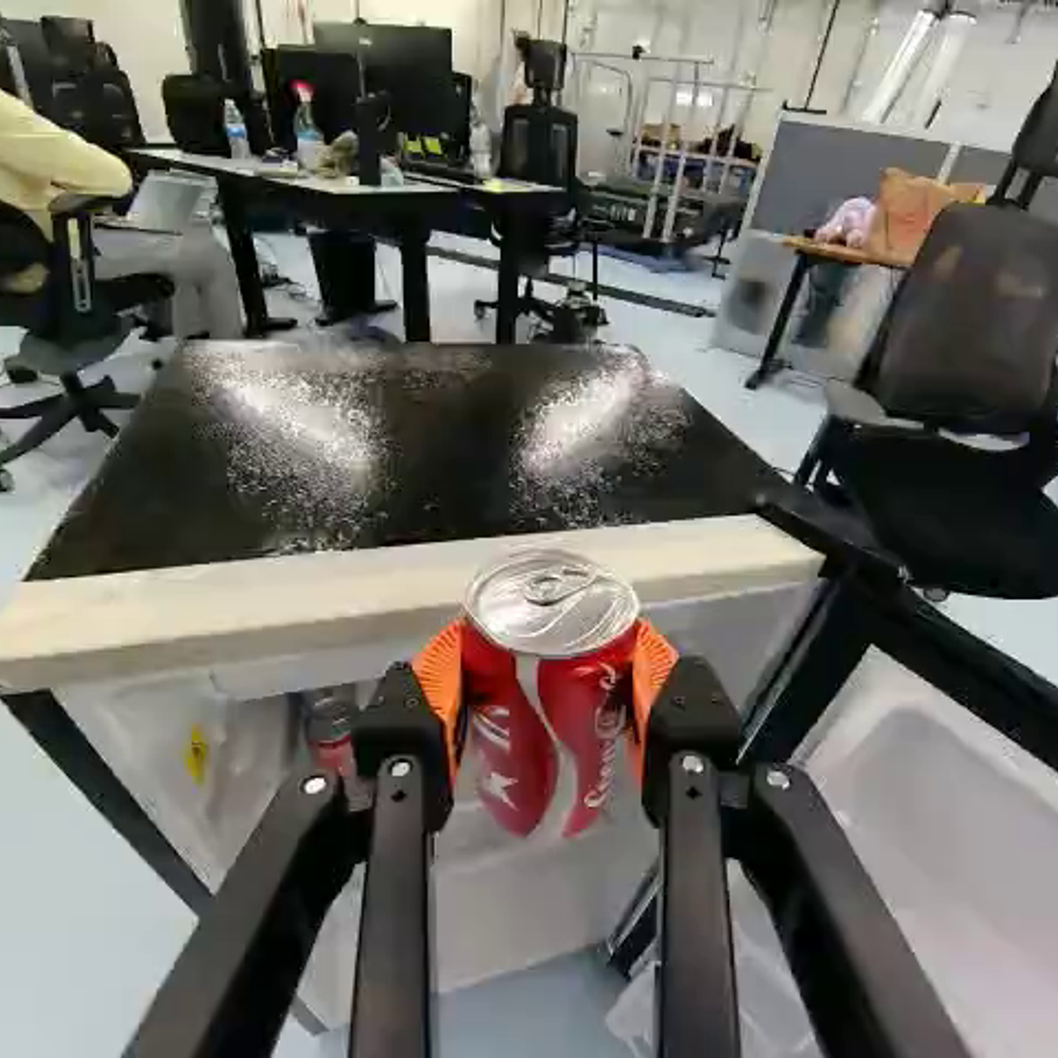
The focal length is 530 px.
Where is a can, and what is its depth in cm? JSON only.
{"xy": [554, 618], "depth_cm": 17.0}
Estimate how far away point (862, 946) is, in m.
0.088
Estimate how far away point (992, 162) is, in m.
2.359
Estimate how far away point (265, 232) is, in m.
4.370
